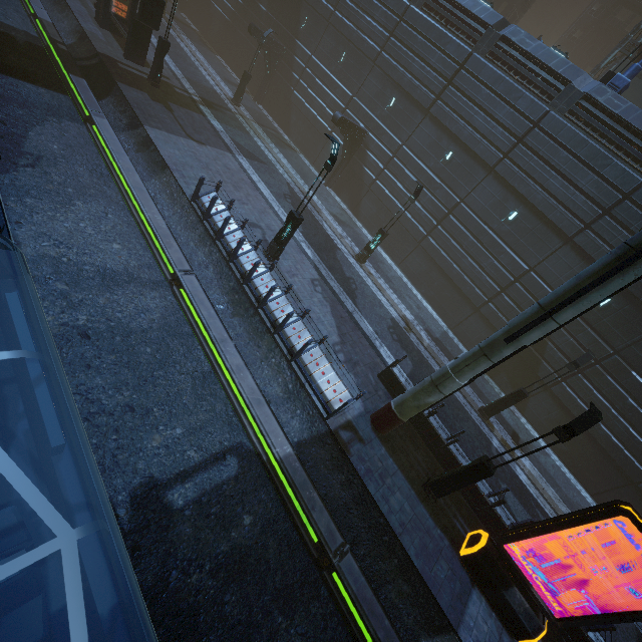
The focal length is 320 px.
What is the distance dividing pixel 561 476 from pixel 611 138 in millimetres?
17927

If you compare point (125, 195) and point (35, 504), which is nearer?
point (35, 504)

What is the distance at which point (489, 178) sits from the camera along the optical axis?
19.5 meters

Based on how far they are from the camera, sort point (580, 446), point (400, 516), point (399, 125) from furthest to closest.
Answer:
point (399, 125) → point (580, 446) → point (400, 516)

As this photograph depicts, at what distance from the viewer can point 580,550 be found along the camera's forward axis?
14.3 metres

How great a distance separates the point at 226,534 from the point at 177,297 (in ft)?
24.8

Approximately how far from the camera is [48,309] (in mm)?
8758

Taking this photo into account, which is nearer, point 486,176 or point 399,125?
point 486,176

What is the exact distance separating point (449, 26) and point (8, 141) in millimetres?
24308

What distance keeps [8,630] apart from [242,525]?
5.94 metres

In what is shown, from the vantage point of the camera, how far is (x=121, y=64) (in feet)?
60.7

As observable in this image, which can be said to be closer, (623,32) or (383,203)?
(383,203)

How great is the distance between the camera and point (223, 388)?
1029 cm

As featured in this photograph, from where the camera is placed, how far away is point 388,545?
9.34 meters

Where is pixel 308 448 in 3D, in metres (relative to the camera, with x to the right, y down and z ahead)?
(-0.40, 4.12, 10.34)

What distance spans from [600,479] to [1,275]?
2600 cm

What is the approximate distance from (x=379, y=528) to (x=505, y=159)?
20.2m

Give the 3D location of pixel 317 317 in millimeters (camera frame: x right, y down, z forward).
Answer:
(-152, -152, 13891)

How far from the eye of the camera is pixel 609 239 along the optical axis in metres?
16.4

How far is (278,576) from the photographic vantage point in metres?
7.92

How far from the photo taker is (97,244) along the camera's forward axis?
11.0m

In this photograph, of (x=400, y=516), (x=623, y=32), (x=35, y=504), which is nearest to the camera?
(x=35, y=504)

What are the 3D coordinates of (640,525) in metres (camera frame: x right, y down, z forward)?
(7.41, 4.74, 7.45)
